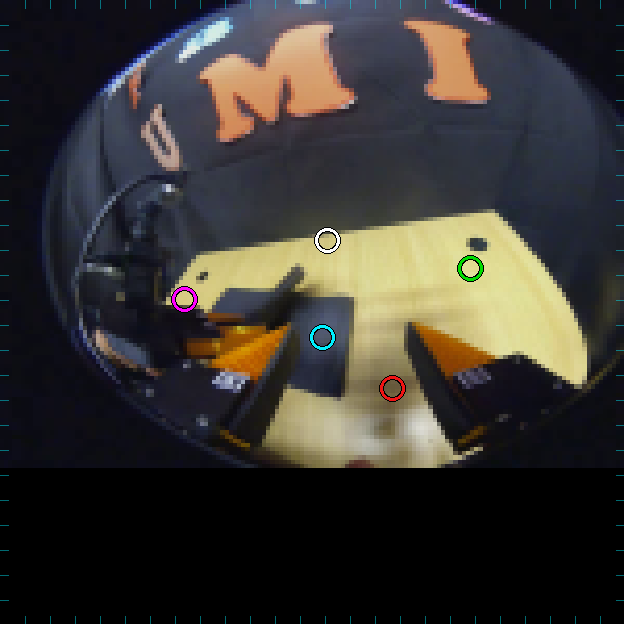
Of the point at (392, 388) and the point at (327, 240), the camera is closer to the point at (392, 388).
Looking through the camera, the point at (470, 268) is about 14in away.
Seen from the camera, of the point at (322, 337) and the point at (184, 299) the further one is the point at (184, 299).
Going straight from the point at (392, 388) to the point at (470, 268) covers 13in.
